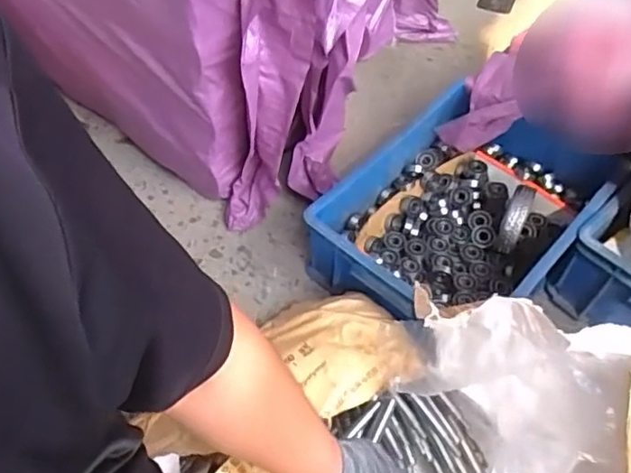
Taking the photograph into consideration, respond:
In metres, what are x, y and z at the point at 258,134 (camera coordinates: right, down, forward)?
(-0.087, -0.157, 0.930)

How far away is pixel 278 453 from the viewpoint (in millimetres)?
522

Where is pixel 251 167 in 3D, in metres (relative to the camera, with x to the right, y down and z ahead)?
(-0.105, -0.113, 0.995)

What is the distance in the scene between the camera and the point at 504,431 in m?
0.755

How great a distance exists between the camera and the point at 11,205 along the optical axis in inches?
7.34

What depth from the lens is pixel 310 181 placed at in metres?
1.036

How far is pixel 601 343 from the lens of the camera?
61.5cm

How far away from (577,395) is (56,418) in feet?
1.863

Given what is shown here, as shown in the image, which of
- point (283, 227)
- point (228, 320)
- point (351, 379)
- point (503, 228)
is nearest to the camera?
point (228, 320)

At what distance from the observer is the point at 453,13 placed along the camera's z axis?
4.575ft

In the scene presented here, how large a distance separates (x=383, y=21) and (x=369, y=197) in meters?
0.417

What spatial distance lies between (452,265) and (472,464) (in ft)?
0.940

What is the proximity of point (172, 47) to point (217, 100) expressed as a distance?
95 millimetres

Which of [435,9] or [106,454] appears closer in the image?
[106,454]

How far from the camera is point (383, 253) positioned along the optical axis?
37.66 inches

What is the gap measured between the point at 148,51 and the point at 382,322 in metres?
0.497

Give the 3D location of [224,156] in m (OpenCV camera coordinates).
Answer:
(-0.143, -0.125, 0.949)

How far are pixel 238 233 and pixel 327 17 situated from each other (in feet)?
1.218

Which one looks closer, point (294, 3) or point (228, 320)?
point (228, 320)

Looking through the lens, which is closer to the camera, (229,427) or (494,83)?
(229,427)

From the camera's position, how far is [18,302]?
0.195 m

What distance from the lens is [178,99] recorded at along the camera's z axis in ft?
2.895

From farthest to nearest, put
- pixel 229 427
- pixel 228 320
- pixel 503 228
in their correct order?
pixel 503 228
pixel 229 427
pixel 228 320
